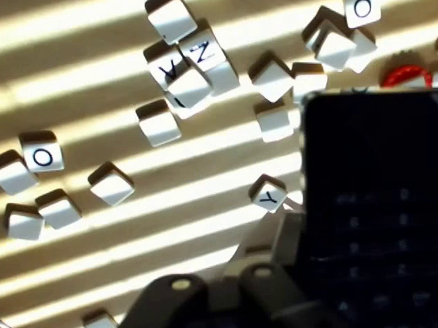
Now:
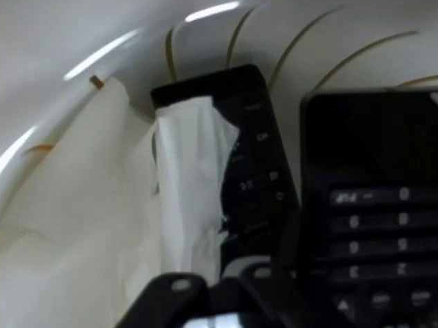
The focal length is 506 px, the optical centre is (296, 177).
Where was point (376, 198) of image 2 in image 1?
moved
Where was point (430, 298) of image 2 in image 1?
moved
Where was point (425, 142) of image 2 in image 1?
moved
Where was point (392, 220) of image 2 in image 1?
moved
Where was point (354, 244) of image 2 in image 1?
moved
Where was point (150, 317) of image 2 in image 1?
on the gripper
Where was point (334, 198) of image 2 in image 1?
moved
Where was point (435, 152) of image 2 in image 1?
moved
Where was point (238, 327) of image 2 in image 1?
moved
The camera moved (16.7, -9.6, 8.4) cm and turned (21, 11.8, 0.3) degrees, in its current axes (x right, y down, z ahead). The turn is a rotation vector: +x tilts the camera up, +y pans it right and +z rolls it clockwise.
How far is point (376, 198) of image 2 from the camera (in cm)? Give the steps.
Match in image 1: it moved, so can't triangulate
Estimated depth ≈ 14.2 cm
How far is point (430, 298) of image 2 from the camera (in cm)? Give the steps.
Match in image 1: it moved, so can't triangulate
Estimated depth ≈ 14.8 cm
